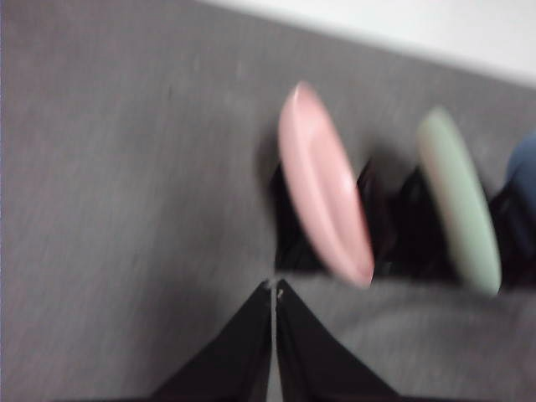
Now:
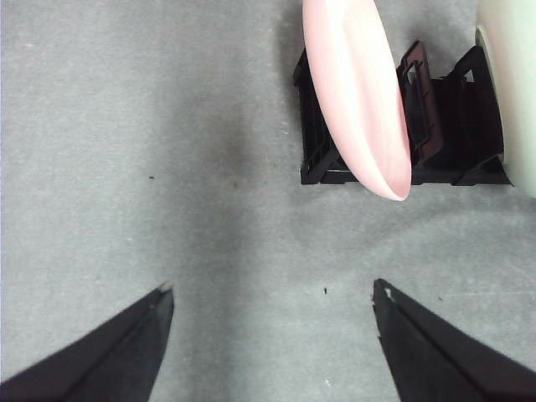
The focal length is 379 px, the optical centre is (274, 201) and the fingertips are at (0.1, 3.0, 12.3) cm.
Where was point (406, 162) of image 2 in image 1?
[368, 253]
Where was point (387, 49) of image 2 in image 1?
[348, 167]
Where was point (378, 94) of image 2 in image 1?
[342, 200]
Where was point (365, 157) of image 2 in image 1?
[334, 246]
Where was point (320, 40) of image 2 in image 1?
[293, 158]
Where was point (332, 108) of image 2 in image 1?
[303, 209]
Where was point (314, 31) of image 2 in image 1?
[288, 151]
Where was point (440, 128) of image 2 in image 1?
[393, 227]
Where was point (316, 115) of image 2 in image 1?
[288, 214]
